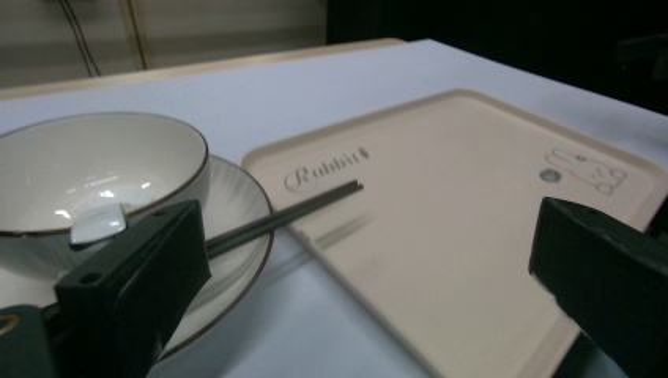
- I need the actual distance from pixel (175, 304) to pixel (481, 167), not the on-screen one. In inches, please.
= 13.0
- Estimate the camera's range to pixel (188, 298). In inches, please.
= 3.2
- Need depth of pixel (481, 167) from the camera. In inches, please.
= 13.6
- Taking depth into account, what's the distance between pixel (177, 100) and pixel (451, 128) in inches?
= 12.8
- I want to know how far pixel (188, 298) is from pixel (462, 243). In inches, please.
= 8.7
